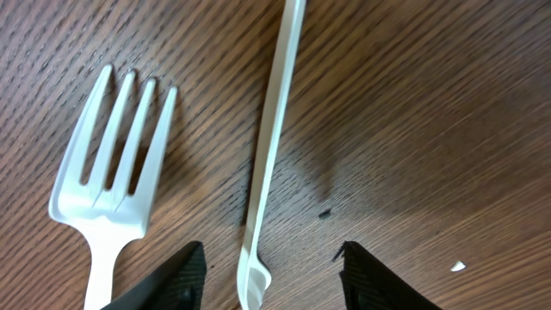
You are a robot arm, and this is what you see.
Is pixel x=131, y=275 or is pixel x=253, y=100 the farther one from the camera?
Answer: pixel x=131, y=275
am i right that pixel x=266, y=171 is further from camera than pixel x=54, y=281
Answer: nope
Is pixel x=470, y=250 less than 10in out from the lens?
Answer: yep
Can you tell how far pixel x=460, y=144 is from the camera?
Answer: 4.0in
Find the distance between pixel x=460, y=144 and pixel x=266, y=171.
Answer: 2.8in
